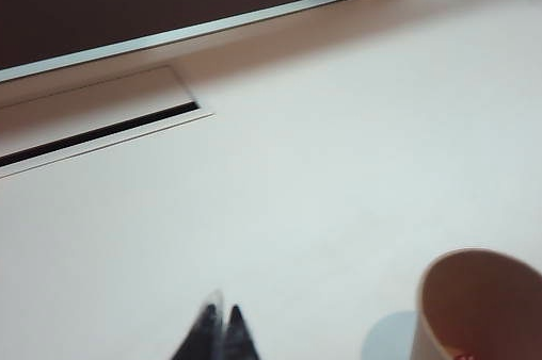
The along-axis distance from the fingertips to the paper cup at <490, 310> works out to 127 mm.
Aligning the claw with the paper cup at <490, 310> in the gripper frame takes 132 mm to the right and 141 mm down.
